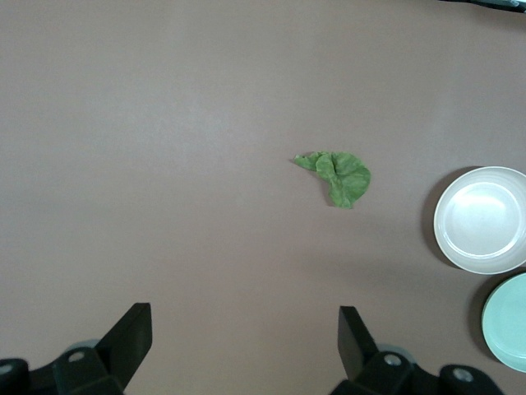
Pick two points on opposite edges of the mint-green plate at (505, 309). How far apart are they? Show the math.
Physical size ≈ 15.3 cm
Edge pixels: (503, 282), (503, 363)
Apparent size = 363 - 282 = 81 px
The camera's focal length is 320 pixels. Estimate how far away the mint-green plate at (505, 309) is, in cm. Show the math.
Depth = focal length × physical size / apparent size = 320 × 15.3 / 81 = 60.4 cm
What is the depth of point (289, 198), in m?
0.616
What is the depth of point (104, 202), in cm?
63.8
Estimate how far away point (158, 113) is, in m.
0.616
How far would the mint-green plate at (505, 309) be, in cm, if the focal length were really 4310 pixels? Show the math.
Depth = focal length × physical size / apparent size = 4310 × 15.3 / 81 = 814.1 cm
